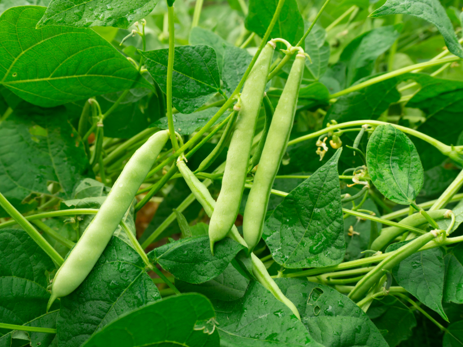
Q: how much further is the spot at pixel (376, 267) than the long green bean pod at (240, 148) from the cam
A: 2.1 inches
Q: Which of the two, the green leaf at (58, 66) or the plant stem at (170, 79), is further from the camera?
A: the green leaf
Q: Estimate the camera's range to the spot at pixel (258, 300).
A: 9.4 inches
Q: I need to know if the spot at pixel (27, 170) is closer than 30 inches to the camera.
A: yes
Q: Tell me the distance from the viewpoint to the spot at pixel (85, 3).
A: 9.3 inches
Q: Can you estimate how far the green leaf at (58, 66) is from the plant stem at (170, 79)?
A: 4.4 inches
